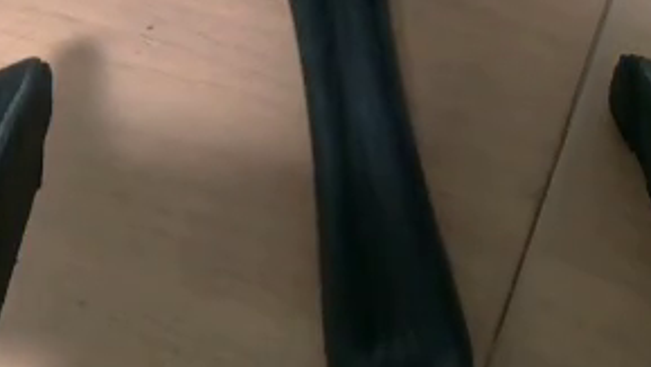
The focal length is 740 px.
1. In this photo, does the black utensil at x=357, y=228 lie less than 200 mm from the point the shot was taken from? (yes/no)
Yes.
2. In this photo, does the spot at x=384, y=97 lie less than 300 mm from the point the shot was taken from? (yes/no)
Yes.
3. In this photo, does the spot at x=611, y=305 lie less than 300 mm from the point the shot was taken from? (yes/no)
Yes.
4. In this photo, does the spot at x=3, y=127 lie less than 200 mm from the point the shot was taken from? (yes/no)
Yes.
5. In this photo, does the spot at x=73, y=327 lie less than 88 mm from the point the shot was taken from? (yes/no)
No.
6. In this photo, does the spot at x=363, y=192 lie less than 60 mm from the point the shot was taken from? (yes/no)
No.
